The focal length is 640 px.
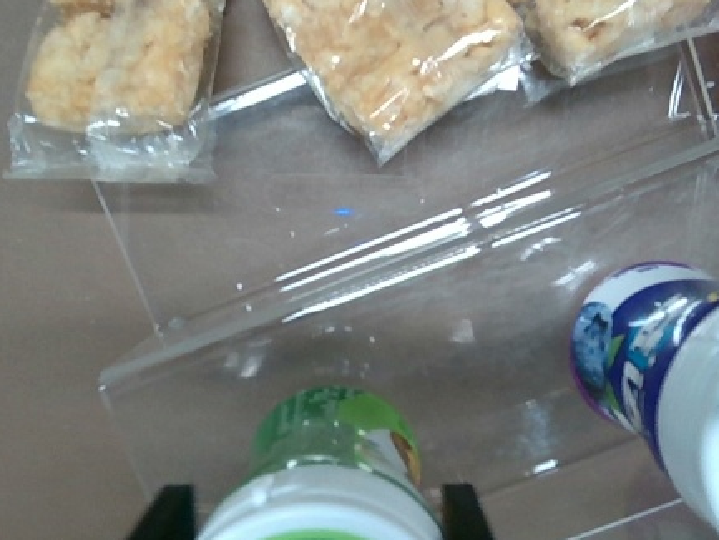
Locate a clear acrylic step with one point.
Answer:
(489, 318)

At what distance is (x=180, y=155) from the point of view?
0.757 ft

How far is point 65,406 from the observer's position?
0.927ft

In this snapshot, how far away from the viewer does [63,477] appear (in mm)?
285

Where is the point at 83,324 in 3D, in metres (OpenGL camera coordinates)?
(-0.121, -0.024, -0.280)

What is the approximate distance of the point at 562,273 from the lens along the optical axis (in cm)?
20.4

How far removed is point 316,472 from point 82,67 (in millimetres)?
181

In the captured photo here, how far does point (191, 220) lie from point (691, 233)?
0.19m

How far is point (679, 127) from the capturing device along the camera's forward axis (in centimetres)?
26.4

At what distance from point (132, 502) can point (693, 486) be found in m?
0.24

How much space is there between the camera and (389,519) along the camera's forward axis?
0.371ft

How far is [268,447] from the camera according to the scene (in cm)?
16.3

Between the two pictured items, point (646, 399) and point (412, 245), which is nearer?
point (646, 399)

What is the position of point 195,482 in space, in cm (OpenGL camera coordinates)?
(-5.4, -7.0, -20.8)

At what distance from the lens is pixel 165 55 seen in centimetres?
22.6

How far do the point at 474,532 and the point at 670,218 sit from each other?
0.13 meters

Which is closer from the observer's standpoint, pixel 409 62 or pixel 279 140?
pixel 409 62

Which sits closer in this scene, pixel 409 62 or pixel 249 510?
pixel 249 510
